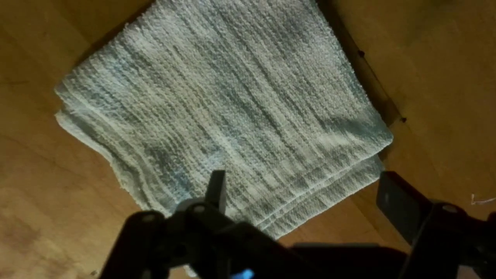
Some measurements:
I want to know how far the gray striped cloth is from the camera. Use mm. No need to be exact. 217 mm
